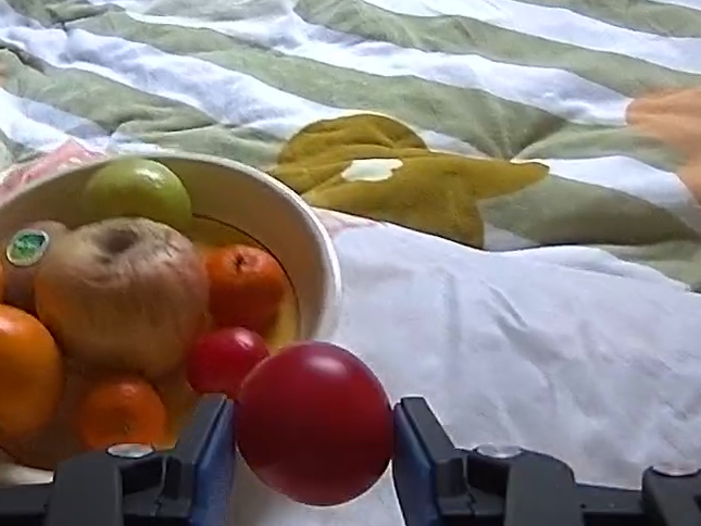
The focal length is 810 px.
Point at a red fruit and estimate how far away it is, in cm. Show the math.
Location: (316, 423)
Edge pixels: (272, 354), (357, 496)
Apparent size = √((357 - 272)² + (496 - 354)²) = 165 px
Physical size ≈ 3.0 cm
Depth = focal length · physical size / apparent size = 810 · 3.0 / 165 = 14.7 cm
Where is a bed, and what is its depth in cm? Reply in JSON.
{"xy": [624, 317], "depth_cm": 36.7}
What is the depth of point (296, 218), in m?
0.38
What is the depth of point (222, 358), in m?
0.33
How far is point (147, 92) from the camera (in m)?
0.89
